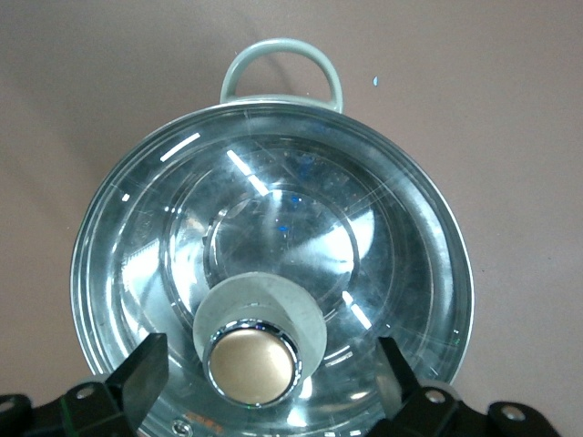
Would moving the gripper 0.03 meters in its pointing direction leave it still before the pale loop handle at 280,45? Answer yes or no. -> yes
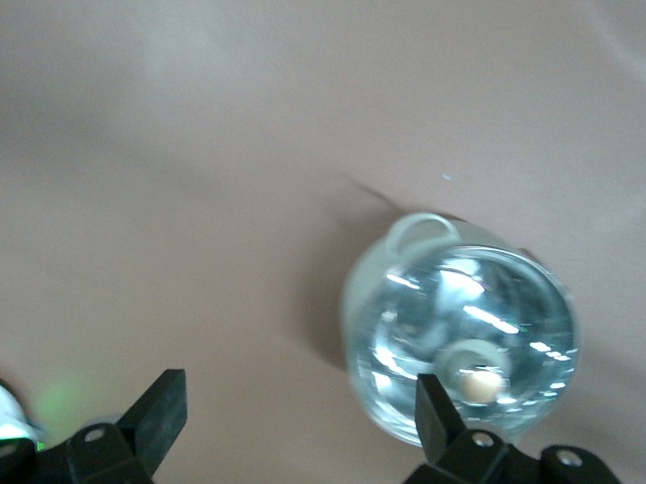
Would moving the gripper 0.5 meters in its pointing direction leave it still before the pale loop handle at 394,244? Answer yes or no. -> no
